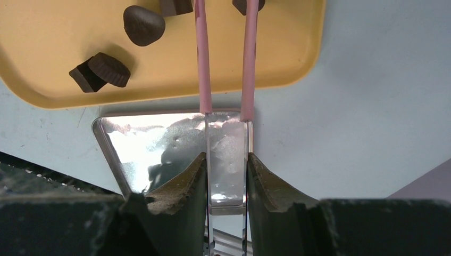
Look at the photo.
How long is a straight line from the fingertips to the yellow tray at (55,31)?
20.0 centimeters
